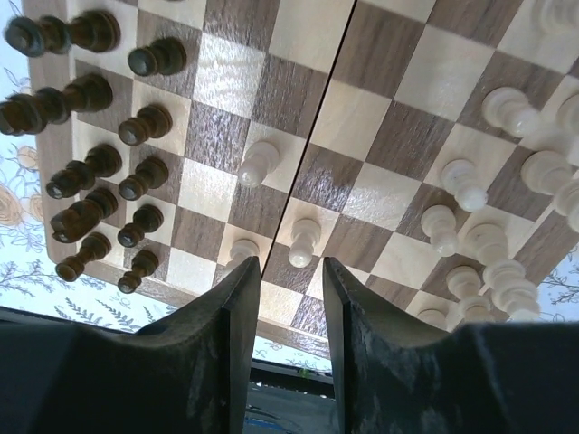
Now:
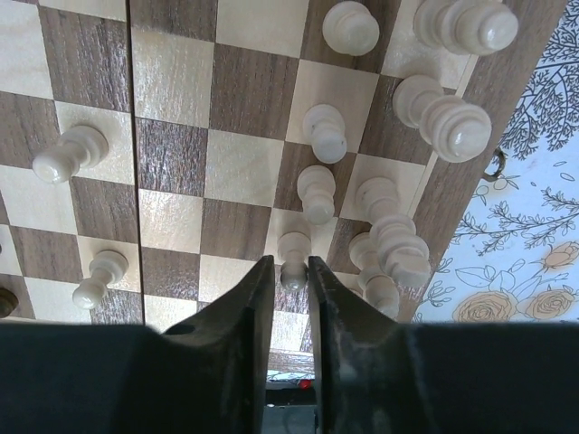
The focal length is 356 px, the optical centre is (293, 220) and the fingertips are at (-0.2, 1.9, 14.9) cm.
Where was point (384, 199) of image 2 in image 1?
[498, 244]
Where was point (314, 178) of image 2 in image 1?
[442, 216]
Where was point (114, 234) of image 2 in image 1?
[256, 228]
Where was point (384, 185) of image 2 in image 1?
[496, 232]
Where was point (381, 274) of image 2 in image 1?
[481, 305]
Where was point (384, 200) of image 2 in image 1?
[497, 245]
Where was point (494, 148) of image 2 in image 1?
out of view
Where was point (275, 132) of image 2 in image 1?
[417, 174]
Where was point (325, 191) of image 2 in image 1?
[453, 230]
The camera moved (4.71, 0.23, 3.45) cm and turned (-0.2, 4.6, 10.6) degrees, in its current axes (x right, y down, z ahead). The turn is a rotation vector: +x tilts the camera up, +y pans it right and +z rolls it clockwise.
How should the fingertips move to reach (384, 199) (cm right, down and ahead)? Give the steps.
Same point in image 1: (498, 244)
Lens distortion: small
With the camera's turn undone = (498, 244) rotated by (0.2, -4.6, -10.6) degrees = (462, 208)
Parallax in x = 462 - 384 = 78 px
Pixels from centre = 462 - 293 = 169 px
Depth = (focal length · move right - pixels from centre · move ahead) / parallax = (356 · 4.71 - 169 · 3.45) / 78 = (1676.76 - 583.05) / 78 = 1093.71 / 78 = 14.0 cm
Right of the camera = (x - centre x) · depth / focal length = (384 - 293) · 14.0 / 356 = 3.6 cm
Down from the camera = (y - centre y) · depth / focal length = (199 - 220) · 14.0 / 356 = -0.8 cm
Offset = (right, down, depth) - fingertips = (3.6, -0.8, 14.0) - (-0.2, 1.9, 14.9) = (3.8, -2.7, -0.9) cm
Is that point where the fingertips would close? no
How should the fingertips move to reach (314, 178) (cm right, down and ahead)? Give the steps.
Same point in image 1: (442, 216)
Lens distortion: small
With the camera's turn undone = (442, 216) rotated by (0.2, -4.6, -10.6) degrees = (406, 191)
Parallax in x = 406 - 314 = 92 px
Pixels from centre = 406 - 293 = 113 px
Depth = (focal length · move right - pixels from centre · move ahead) / parallax = (356 · 4.71 - 113 · 3.45) / 92 = (1676.76 - 389.85) / 92 = 1286.91 / 92 = 14.0 cm
Right of the camera = (x - centre x) · depth / focal length = (314 - 293) · 14.0 / 356 = 0.8 cm
Down from the camera = (y - centre y) · depth / focal length = (178 - 220) · 14.0 / 356 = -1.7 cm
Offset = (right, down, depth) - fingertips = (0.8, -1.7, 14.0) - (-0.2, 1.9, 14.9) = (1.0, -3.6, -0.9) cm
Is that point where the fingertips would close? no
